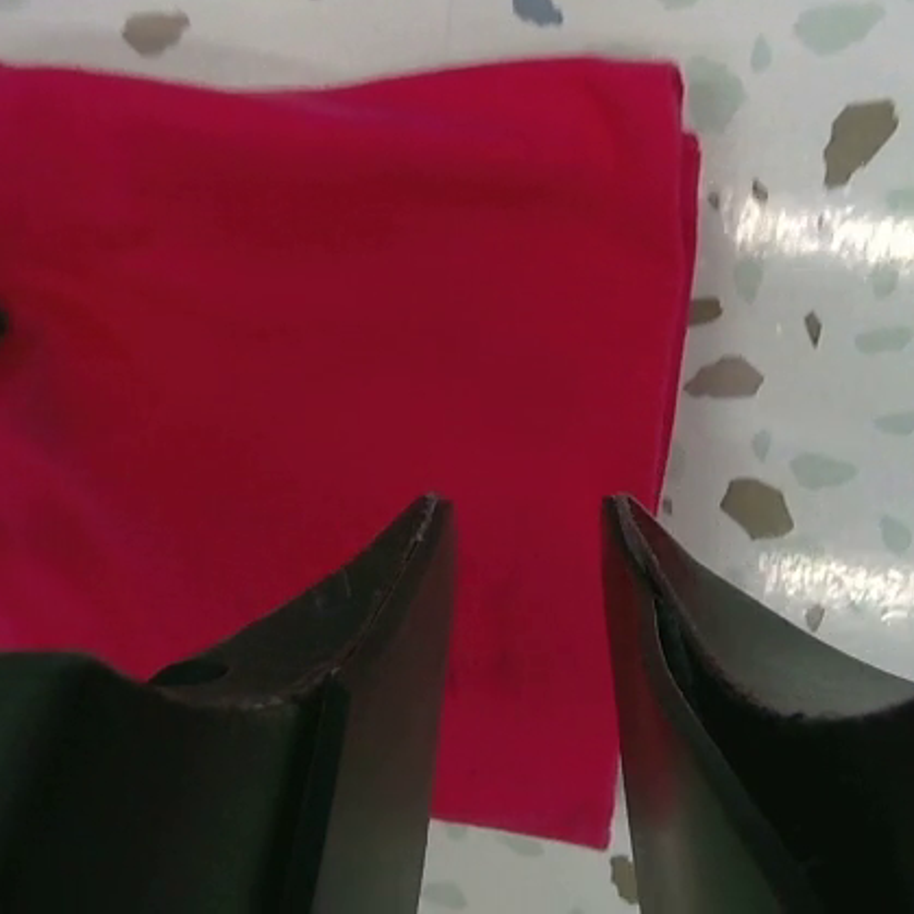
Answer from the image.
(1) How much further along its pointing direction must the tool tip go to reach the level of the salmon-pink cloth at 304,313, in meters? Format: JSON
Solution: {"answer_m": 0.085}
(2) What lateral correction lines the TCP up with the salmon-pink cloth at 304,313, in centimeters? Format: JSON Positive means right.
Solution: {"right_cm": -6.0}
